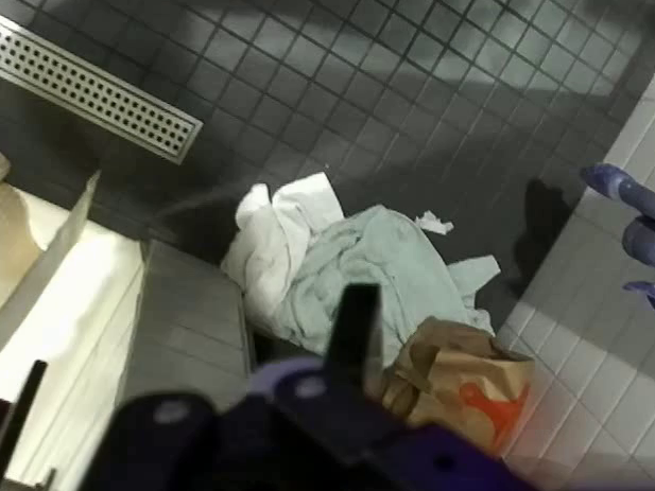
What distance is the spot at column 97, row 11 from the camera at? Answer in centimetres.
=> 120
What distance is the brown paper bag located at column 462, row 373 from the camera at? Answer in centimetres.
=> 108
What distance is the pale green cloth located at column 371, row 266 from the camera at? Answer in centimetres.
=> 129
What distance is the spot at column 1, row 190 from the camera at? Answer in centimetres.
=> 125
